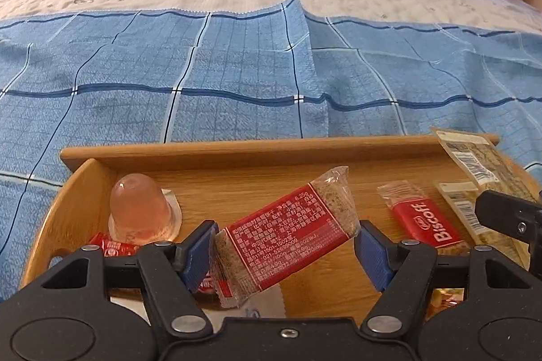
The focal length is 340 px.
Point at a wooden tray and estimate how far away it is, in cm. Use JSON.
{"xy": [246, 149], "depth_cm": 22.5}
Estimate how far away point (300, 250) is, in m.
0.14
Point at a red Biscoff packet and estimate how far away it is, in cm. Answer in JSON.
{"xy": [425, 223], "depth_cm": 20.0}
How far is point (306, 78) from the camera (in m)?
0.31
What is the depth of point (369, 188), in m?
0.23
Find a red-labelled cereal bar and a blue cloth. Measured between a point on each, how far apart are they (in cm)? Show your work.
Red-labelled cereal bar: at (286, 236), depth ≈ 14.2 cm
Blue cloth: at (201, 98), depth ≈ 27.5 cm
Offset in the image plane ≈ 10.9 cm
Depth offset = 27.5 − 14.2 = 13.3 cm
Distance = √(offset in the image plane² + depth offset²) = √(10.9² + 13.3²) = 17.2 cm
